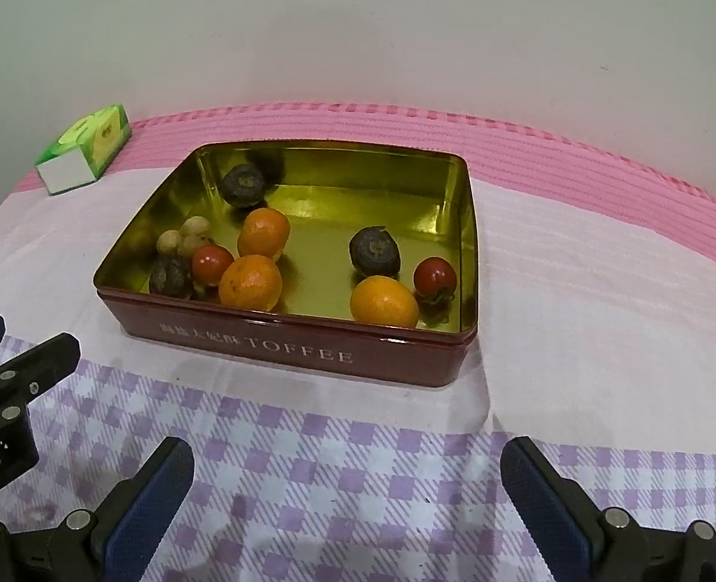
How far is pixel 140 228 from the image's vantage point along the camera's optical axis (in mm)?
238

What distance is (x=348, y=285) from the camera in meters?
0.250

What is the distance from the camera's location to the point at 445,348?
0.558 feet

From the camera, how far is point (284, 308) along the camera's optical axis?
0.781 feet

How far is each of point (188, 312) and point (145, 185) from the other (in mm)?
260

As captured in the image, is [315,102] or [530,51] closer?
[530,51]

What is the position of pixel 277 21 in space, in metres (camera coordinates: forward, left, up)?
(0.374, 0.098, 0.352)

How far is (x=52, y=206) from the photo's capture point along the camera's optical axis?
0.357 m

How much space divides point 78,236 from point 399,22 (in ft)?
1.436

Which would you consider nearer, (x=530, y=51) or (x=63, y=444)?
(x=63, y=444)

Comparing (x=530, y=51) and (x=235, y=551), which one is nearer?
(x=235, y=551)

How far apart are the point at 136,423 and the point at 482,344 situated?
0.220m

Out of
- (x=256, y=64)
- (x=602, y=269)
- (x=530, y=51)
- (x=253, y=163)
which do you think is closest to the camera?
(x=602, y=269)

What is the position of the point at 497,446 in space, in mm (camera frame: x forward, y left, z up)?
(168, -73, -79)

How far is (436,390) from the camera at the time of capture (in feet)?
0.656

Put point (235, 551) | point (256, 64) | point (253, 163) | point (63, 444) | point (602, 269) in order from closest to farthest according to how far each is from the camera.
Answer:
point (235, 551), point (63, 444), point (602, 269), point (253, 163), point (256, 64)

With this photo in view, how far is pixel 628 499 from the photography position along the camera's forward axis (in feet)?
0.487

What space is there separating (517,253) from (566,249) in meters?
0.052

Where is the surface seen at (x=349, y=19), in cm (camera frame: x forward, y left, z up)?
(36.5, 0.8, 33.9)

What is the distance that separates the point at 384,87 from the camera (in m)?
0.427

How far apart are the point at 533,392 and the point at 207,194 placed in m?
0.317

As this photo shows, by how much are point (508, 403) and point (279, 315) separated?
136 mm

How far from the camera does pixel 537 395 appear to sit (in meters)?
0.196
